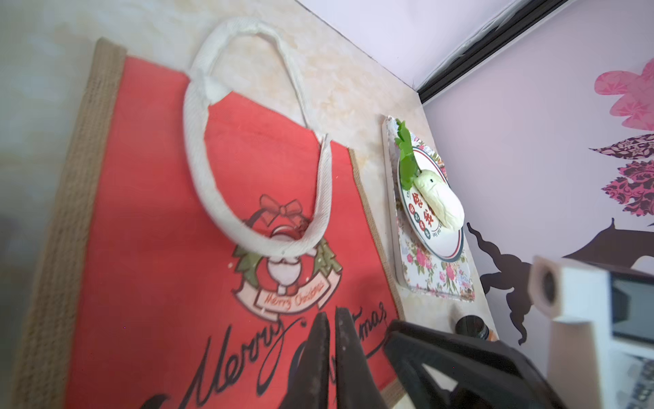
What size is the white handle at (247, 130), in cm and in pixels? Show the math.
Real size ≈ 22.6 cm
Edge pixels: (206, 39), (303, 253)
Size in pixels = √((303 - 206)² + (253 - 39)²) = 235 px
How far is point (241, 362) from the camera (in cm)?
15.9
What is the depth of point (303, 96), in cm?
30.7
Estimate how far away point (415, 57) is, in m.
0.598
